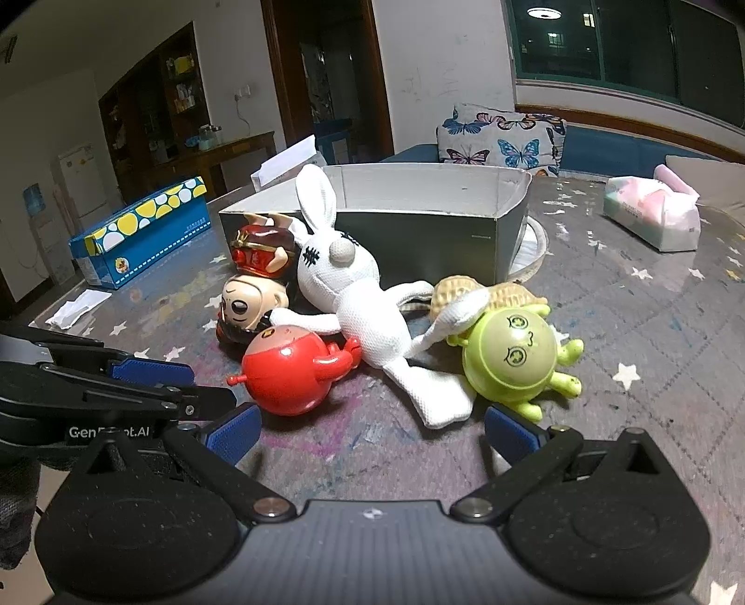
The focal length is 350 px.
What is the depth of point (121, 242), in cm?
39.1
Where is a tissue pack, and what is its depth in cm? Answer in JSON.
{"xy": [652, 219], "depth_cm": 26.6}
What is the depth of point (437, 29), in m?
1.401
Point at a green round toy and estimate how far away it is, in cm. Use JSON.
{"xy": [511, 357], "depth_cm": 15.8}
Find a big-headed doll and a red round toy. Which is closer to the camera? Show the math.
Big-headed doll: at (251, 298), depth ≈ 22.2 cm
Red round toy: at (288, 368), depth ≈ 17.4 cm
Depths: 17.4 < 22.2
Answer: red round toy
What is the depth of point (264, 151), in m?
2.308
